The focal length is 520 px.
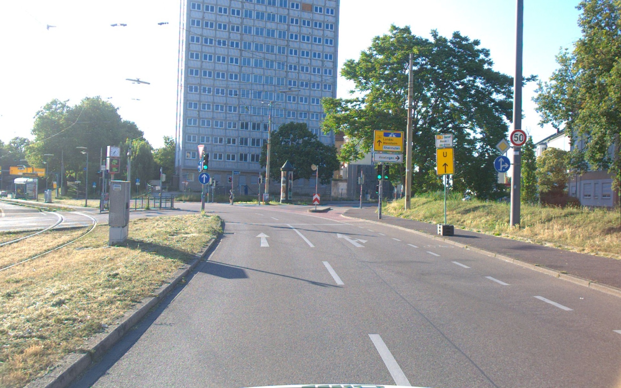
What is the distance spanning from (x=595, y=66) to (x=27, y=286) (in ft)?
74.5

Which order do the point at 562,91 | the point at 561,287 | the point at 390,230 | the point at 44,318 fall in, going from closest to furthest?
the point at 44,318
the point at 561,287
the point at 390,230
the point at 562,91

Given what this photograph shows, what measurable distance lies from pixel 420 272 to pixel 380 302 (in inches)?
121

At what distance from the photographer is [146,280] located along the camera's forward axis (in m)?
8.17

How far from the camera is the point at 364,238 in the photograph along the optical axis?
17.8m

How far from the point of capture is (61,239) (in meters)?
15.6

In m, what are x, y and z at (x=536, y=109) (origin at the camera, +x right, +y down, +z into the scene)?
(10.45, -3.65, 24.71)

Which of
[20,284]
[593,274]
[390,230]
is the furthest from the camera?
[390,230]

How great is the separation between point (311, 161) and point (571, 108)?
179 feet

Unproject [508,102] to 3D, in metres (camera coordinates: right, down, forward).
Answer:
(18.65, -8.12, 50.54)

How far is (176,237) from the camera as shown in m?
15.0

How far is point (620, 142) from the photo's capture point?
1013 inches

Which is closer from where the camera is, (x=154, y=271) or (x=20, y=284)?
(x=20, y=284)

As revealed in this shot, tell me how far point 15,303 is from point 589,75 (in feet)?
94.2

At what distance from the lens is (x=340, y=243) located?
1584 centimetres

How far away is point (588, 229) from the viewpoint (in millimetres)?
15514

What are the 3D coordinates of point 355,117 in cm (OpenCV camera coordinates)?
(402, -709, 5299)

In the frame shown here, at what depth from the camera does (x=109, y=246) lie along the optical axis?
13.0m

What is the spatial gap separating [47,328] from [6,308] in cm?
137

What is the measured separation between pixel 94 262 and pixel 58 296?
11.8 ft

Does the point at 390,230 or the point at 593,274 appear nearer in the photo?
the point at 593,274

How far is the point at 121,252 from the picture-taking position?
11.6 meters

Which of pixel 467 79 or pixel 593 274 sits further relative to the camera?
pixel 467 79
